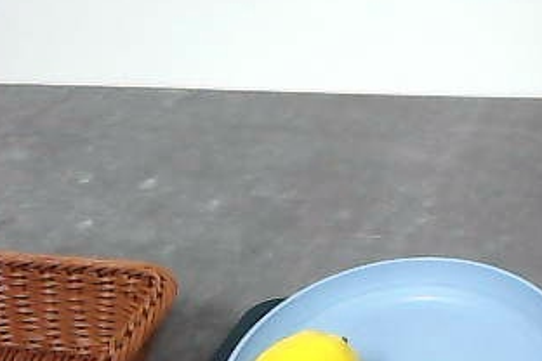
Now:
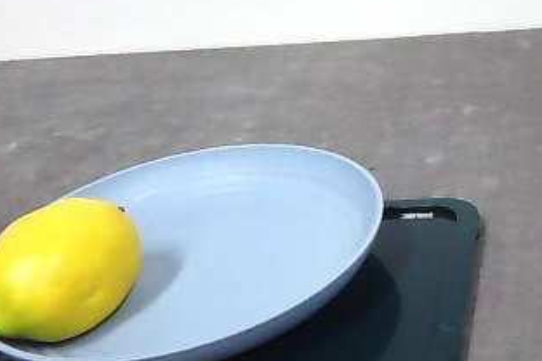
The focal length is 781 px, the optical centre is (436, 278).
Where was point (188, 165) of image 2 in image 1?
[389, 273]
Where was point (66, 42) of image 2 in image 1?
[250, 77]
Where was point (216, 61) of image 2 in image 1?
[390, 112]
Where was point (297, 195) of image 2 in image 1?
[491, 317]
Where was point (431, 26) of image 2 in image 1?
out of view
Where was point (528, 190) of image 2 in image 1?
out of view
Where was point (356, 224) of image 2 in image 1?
out of view
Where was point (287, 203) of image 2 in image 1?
[481, 324]
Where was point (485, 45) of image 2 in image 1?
out of view
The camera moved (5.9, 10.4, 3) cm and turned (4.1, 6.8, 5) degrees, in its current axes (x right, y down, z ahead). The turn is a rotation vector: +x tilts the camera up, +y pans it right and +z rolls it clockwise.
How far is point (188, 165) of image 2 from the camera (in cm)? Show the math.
Same point in image 1: (389, 273)
Lens distortion: small
Without the rotation = (389, 273) rotated by (-4.1, -6.8, -5) degrees = (297, 338)
Parallax in y = 338 - 165 = 173 px
Pixels from centre = 338 - 278 = 60 px
Depth = (focal length * move down - pixels from centre * move ahead) / parallax = (781 * 10.4 - 60 * 3) / 173 = (8122.4 - 180) / 173 = 7942.4 / 173 = 45.9 cm
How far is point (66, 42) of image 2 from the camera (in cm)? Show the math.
Same point in image 1: (250, 77)
Lens distortion: small
Without the rotation = (250, 77) rotated by (-4.1, -6.8, -5) degrees = (137, 151)
Parallax in y = 151 - 42 = 109 px
Pixels from centre = 151 - 278 = -127 px
Depth = (focal length * move down - pixels from centre * move ahead) / parallax = (781 * 10.4 - (-127) * 3) / 109 = (8122.4 - (-381)) / 109 = 8503.4 / 109 = 78.0 cm
